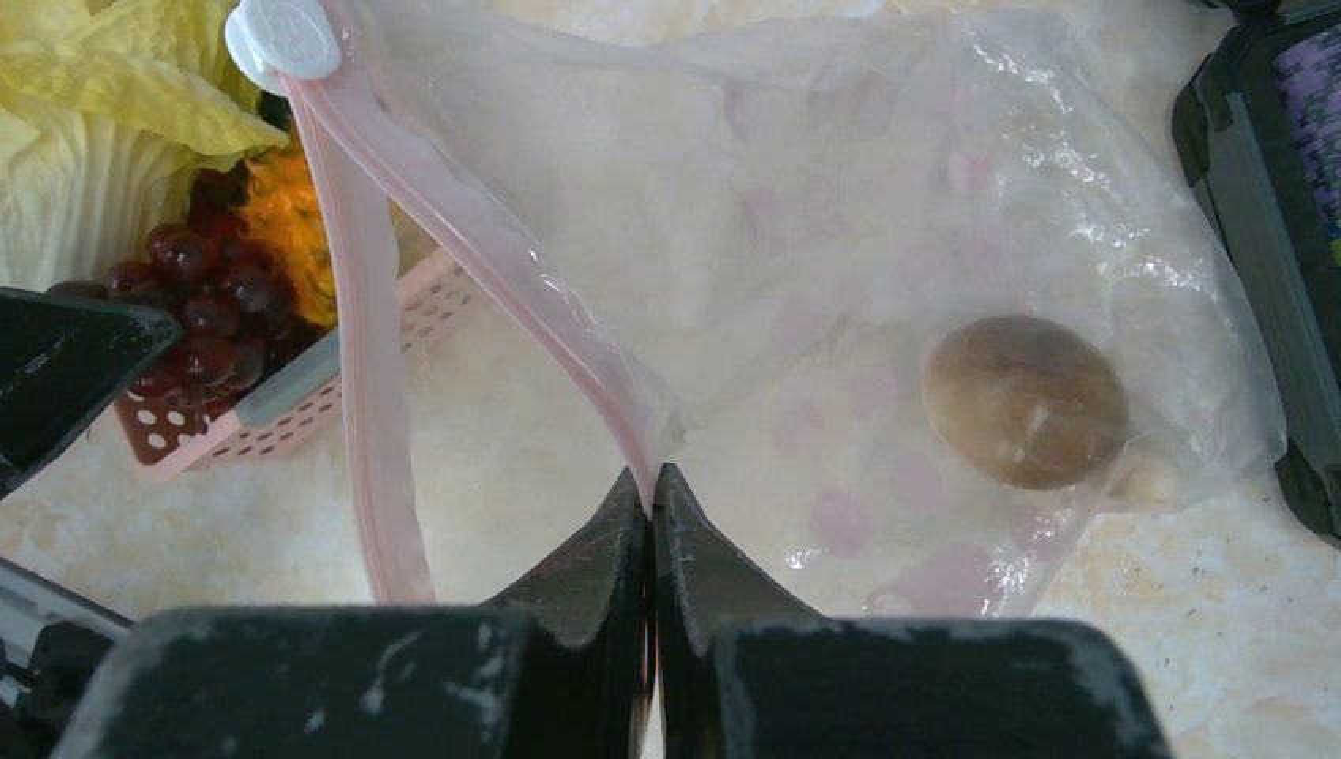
> Hey, how wide's the brown kiwi-like ball?
8.8 cm
> Checking: how far is the pink basket from my camera right now?
32.9 cm
> Estimate depth: the brown kiwi-like ball.
31.7 cm
